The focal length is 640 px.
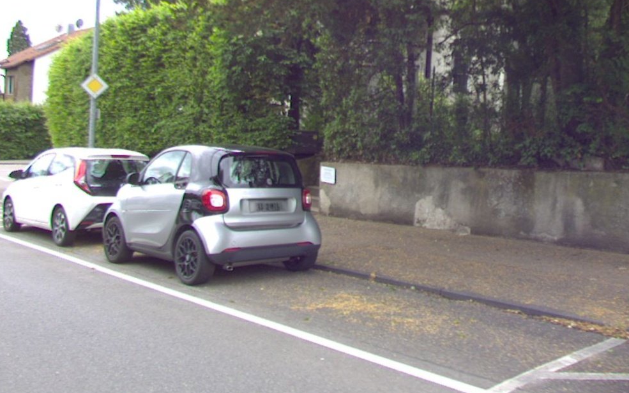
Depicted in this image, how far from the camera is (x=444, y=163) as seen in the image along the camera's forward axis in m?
10.3

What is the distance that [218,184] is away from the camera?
715cm

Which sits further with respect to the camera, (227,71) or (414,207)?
(227,71)

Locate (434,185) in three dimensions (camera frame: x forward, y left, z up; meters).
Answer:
(10.47, -2.00, 0.15)

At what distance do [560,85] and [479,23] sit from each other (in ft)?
5.56

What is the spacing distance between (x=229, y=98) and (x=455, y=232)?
20.2 feet

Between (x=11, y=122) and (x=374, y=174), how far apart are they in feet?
116

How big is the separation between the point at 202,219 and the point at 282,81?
7.01m

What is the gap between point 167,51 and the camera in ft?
53.6

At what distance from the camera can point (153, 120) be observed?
682 inches

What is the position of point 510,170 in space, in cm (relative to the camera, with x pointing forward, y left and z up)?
(928, -294, 35)

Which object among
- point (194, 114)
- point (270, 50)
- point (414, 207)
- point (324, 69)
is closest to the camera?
point (414, 207)

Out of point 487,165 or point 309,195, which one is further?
point 487,165

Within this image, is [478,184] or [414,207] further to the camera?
[414,207]

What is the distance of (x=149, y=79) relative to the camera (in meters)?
17.1

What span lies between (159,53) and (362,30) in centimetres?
914

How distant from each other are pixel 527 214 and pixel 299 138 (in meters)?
6.10

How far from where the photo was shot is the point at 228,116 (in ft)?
48.7

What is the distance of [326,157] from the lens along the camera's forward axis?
47.2 feet

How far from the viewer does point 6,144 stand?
4131 centimetres

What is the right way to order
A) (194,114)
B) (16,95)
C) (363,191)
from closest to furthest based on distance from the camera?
(363,191)
(194,114)
(16,95)

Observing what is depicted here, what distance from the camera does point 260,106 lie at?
14.0m

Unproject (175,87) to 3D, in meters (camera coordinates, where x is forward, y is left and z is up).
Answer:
(16.06, 3.30, 2.60)
